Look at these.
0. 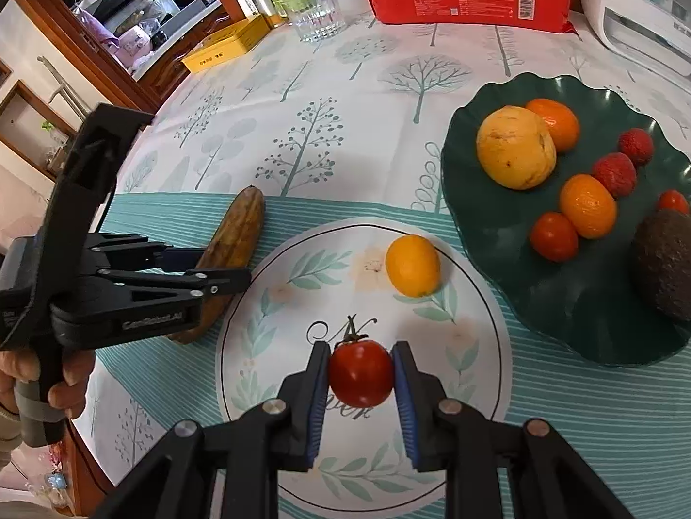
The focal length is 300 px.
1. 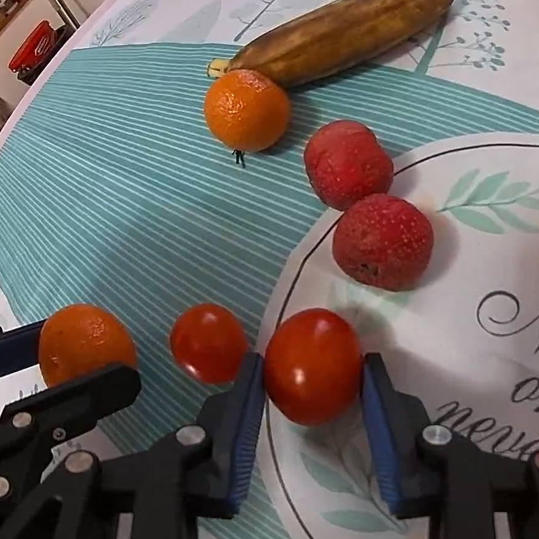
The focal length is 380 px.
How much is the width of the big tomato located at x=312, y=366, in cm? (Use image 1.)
3.0
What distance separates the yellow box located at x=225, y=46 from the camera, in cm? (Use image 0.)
39.6
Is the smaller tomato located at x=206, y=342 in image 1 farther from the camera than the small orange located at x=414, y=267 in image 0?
nope
